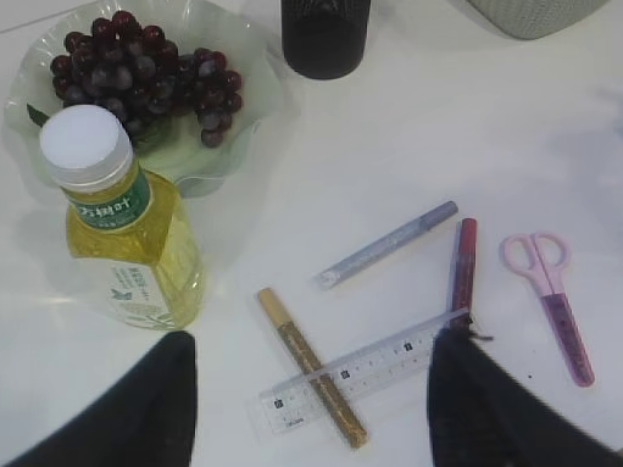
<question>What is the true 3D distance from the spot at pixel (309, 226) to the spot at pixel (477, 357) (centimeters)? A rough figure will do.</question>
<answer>My estimate is 39 centimeters.</answer>
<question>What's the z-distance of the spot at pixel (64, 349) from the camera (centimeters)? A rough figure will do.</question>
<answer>The depth is 44 centimeters.</answer>
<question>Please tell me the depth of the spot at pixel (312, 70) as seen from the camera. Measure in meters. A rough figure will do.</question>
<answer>Maybe 0.55 meters.</answer>
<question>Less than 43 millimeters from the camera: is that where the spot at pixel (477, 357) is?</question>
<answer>No.</answer>
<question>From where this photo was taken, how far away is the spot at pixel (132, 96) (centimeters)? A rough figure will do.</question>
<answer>Around 47 centimeters.</answer>
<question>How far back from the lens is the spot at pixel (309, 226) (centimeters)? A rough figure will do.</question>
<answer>The depth is 49 centimeters.</answer>
